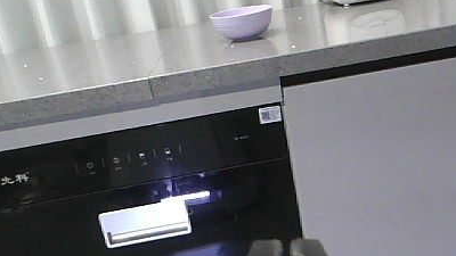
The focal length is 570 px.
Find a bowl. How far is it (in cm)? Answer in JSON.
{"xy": [245, 22], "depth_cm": 115.9}
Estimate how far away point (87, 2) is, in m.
1.575
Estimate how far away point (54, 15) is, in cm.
158.9
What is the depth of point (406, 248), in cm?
119.2
